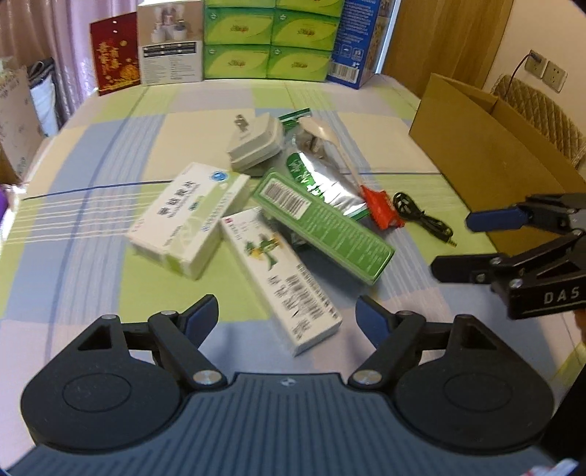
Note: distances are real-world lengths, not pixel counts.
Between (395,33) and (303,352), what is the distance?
805 millimetres

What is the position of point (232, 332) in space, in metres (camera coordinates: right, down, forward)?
(-0.042, 0.075, 0.194)

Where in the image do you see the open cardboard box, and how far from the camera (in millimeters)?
(486, 146), 276 millimeters

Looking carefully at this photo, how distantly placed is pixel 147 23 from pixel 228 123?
28.8 centimetres

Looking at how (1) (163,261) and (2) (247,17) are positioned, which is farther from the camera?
(2) (247,17)

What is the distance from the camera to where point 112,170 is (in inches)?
11.44

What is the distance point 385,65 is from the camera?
0.65 metres

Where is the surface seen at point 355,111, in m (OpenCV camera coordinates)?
(0.126, -0.227, 0.465)

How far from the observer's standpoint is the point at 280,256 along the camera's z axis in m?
0.21

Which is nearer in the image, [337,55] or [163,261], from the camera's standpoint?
[163,261]

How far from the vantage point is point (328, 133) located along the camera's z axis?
306 millimetres

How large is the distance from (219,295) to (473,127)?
0.37m

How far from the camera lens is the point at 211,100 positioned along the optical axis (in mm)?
424

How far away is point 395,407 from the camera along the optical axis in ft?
0.16

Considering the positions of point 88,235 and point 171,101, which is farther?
point 171,101

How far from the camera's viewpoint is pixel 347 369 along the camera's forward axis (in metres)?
0.18

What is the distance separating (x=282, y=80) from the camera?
0.52 metres

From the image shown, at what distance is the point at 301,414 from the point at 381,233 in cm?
25.4
